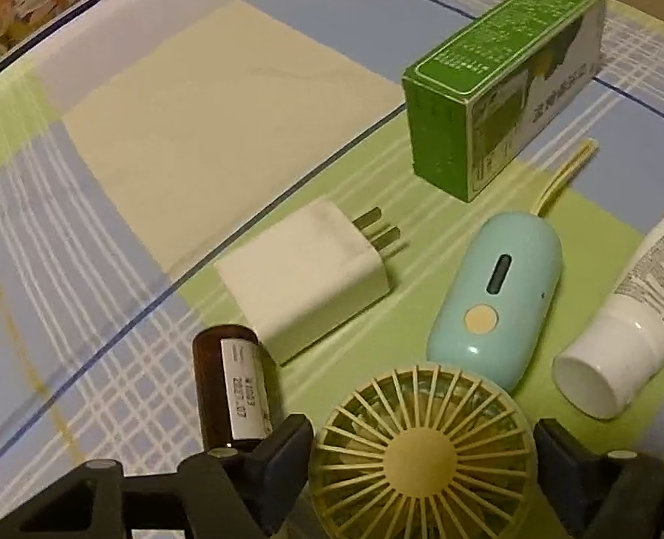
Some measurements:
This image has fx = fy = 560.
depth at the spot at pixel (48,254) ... 26 cm
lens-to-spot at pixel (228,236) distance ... 24 cm
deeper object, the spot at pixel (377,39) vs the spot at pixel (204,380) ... the spot at pixel (377,39)
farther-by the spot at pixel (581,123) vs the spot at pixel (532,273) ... 7 cm
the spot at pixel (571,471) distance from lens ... 11 cm
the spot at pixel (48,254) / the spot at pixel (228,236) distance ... 10 cm
